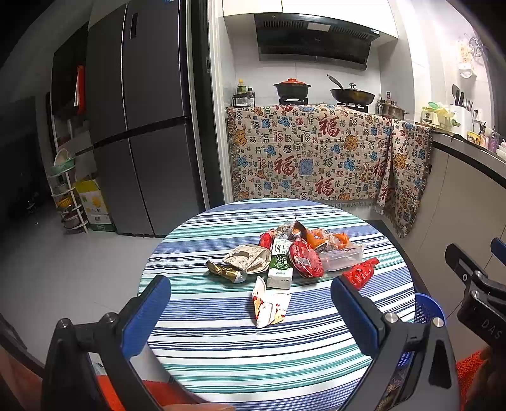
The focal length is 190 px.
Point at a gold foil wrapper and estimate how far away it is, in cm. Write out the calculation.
Pixel: (226, 272)
Opposite edges: (206, 263), (245, 280)
Span in pixels = √((245 - 206)² + (280 - 263)²) = 43 px
Real span ≈ 8.8 cm
Distance = focal length · real span / span in pixels = 190 · 8.8 / 43 = 38.9 cm
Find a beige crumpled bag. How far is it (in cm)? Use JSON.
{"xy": [247, 260], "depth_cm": 38.3}
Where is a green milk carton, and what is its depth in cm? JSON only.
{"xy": [280, 267], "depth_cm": 37.1}
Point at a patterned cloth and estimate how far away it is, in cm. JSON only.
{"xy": [317, 158], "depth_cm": 101.3}
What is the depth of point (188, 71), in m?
0.813
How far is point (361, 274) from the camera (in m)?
0.337
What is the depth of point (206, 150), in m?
1.038
